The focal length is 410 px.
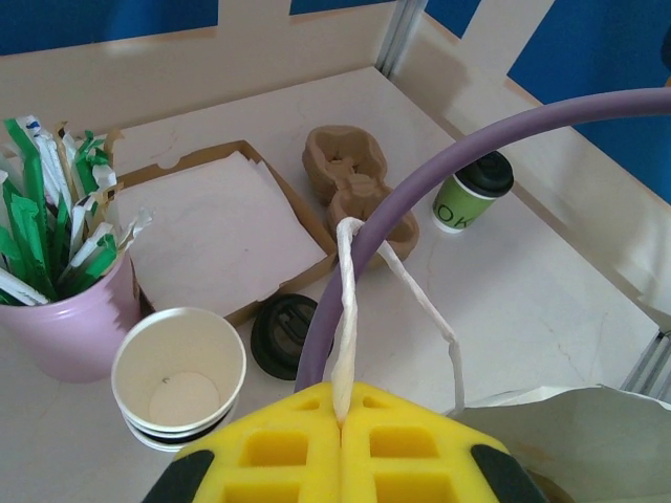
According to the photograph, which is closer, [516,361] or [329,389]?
[329,389]

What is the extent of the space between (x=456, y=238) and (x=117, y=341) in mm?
478

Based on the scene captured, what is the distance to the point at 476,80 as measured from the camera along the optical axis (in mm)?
769

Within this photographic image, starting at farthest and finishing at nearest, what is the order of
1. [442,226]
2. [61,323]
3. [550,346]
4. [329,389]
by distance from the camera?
[442,226], [550,346], [61,323], [329,389]

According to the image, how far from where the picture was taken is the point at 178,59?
0.570 m

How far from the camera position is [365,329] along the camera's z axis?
0.509m

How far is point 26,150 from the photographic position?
0.907ft

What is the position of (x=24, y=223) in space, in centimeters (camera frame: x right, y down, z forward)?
(-19.9, -1.7, 26.1)

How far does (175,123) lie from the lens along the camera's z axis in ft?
2.026

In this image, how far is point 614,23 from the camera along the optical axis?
0.581 meters

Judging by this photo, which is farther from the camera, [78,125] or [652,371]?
[652,371]

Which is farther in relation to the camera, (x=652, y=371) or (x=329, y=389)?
(x=652, y=371)

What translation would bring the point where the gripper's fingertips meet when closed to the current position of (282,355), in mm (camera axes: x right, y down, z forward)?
(-56, 72, 326)

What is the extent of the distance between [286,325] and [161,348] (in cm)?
13.8

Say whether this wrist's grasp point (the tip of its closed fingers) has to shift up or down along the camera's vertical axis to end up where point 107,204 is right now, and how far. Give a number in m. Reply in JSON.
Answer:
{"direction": "up", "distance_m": 0.066}

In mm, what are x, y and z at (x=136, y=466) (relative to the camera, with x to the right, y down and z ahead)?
(-180, 195, 369)

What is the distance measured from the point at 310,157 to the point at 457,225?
241 millimetres

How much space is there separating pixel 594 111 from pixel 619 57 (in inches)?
25.26

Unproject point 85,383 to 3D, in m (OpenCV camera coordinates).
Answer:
(-0.243, 0.128, 0.396)

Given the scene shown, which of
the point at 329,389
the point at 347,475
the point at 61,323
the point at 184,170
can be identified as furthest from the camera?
the point at 184,170

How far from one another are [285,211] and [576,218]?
0.533m

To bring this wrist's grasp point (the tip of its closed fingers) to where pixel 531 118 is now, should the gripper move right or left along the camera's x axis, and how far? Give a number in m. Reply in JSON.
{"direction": "right", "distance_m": 0.051}

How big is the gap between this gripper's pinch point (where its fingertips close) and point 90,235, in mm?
262

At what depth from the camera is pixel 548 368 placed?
54.6 centimetres

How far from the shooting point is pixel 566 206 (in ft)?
2.417

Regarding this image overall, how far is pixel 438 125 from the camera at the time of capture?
32.64 inches

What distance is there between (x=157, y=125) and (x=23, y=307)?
403mm
